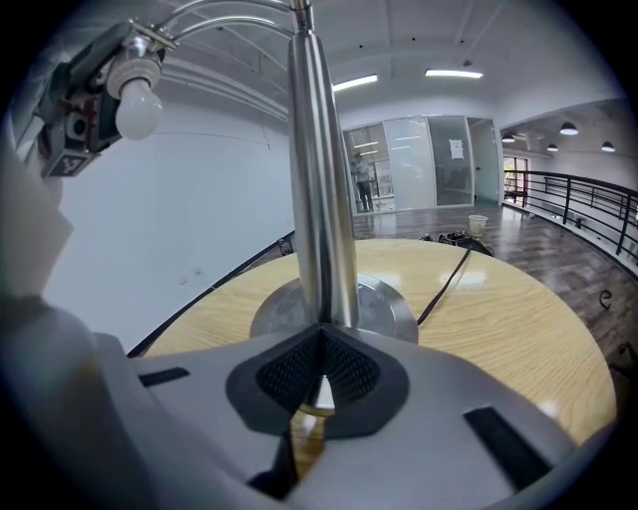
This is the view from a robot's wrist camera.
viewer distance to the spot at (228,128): 2.00 metres
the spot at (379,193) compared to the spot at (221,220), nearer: the spot at (221,220)
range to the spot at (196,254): 1.71 metres
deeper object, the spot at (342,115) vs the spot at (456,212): the spot at (342,115)
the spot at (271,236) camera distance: 3.05 metres
